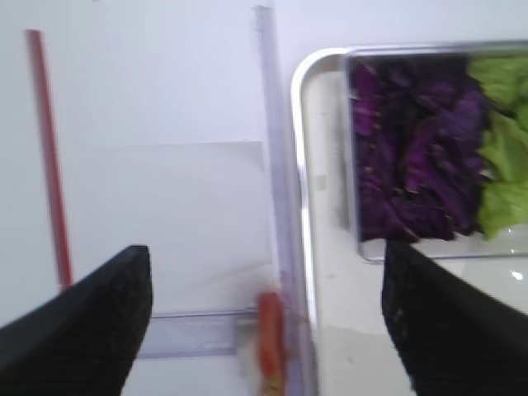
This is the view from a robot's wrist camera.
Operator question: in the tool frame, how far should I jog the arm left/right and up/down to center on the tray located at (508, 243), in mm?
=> Move 184 mm to the right and 87 mm down.
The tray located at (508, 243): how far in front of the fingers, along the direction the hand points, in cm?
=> Close to 16.4 cm.
